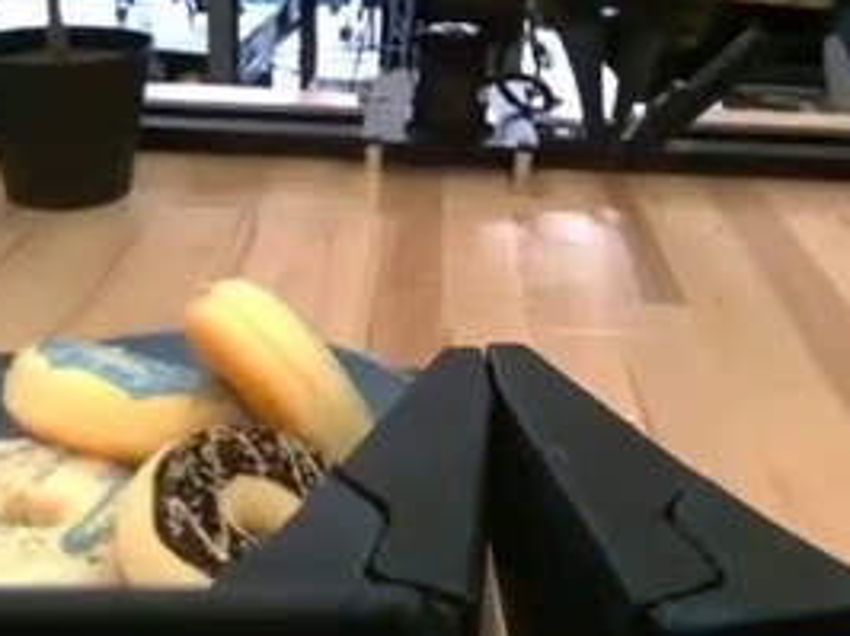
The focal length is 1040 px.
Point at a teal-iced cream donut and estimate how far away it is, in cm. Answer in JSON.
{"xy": [103, 401], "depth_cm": 34.2}
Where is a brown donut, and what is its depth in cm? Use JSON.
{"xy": [222, 484], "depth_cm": 30.5}
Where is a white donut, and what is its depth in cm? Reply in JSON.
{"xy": [1, 509], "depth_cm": 31.3}
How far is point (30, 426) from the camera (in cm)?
34.5
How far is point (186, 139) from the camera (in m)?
0.77
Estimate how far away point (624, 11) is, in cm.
42.3
